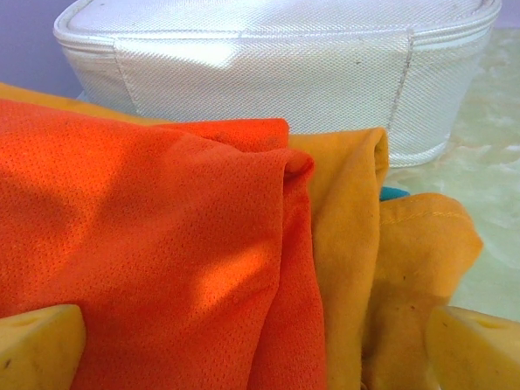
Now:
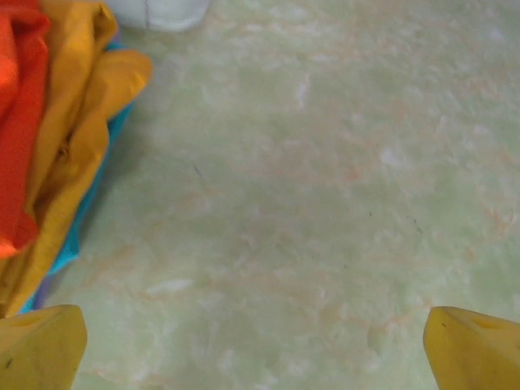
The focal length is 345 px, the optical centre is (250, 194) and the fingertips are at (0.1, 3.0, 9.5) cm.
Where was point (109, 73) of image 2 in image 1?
[419, 234]
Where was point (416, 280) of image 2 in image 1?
out of view
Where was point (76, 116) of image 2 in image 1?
[370, 320]
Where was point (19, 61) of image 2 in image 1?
[282, 232]
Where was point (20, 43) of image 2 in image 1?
[282, 201]
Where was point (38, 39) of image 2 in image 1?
[302, 192]
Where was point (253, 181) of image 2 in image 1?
out of view
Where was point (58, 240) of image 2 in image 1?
out of view
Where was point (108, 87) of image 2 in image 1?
[425, 258]
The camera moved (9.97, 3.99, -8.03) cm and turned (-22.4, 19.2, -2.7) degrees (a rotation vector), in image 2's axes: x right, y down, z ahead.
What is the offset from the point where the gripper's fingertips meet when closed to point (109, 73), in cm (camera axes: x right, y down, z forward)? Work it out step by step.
Same point in image 1: (419, 234)
Lens distortion: small
Corrected for the turn = (419, 234) rotated by (22.4, -19.2, 2.7) degrees = (294, 103)
Shift in x = 294 - 109 = 185 px
Pixels from centre = 294 - 250 = 44 px
Depth = (focal length * move right - pixels from centre * move ahead) / shift = (345 * 9.97 - 44 * (-8.03)) / 185 = (3439.65 - (-353.32)) / 185 = 3792.97 / 185 = 20.5 cm
Right of the camera = (x - centre x) * depth / focal length = (109 - 250) * 20.5 / 345 = -8.4 cm
Down from the camera = (y - centre y) * depth / focal length = (73 - 194) * 20.5 / 345 = -7.2 cm
From the fingertips = (right, down, depth) - fingertips = (-8.4, -7.2, 20.5) - (0.1, 3.0, 9.5) = (-8.5, -10.2, 11.0) cm
Is that point where the fingertips would close? no
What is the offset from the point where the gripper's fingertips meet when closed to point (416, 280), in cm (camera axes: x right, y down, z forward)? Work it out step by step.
Same point in image 1: out of view, so can't triangulate
Depth: about 27.4 cm
Right of the camera: about 13.4 cm
Down from the camera: about 6.9 cm
From the fingertips = (right, down, depth) - fingertips = (13.4, 6.9, 27.4) - (0.1, 3.0, 9.5) = (13.3, 3.9, 17.9) cm
Is that point where the fingertips would close? no
